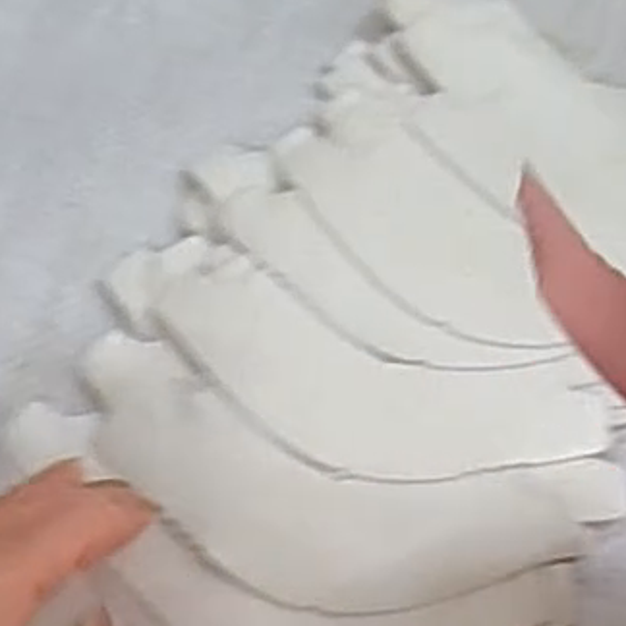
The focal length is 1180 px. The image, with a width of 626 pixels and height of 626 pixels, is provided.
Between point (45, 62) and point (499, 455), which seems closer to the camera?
point (499, 455)

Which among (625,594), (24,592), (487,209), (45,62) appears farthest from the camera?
(45,62)

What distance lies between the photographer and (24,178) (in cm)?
33.2

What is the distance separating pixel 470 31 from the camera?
1.133 feet

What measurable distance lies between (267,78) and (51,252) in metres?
0.081

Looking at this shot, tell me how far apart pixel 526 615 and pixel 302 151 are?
137 millimetres

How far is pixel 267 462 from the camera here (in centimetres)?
29.1

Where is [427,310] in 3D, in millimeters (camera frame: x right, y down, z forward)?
(30, -1, 304)

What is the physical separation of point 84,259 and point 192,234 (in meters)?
0.029

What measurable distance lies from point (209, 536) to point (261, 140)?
0.115 metres

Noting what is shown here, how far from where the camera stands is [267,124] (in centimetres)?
33.9

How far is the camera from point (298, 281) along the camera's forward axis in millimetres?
311

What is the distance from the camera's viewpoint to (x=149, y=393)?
0.303m

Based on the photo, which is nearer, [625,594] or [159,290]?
[625,594]

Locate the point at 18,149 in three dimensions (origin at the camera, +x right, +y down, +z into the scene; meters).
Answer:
(-0.082, -0.046, 0.335)

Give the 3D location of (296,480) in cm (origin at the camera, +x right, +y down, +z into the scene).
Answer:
(-0.4, 4.0, 29.0)

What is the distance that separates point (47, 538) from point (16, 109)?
0.495ft

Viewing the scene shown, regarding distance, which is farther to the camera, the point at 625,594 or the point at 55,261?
the point at 55,261

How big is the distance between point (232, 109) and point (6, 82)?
0.065 metres

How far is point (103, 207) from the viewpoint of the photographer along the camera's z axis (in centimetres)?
32.8

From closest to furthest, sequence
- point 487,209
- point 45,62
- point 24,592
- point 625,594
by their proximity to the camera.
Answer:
point 24,592 → point 625,594 → point 487,209 → point 45,62

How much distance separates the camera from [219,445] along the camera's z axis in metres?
0.294

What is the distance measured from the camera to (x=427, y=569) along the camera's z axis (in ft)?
0.927
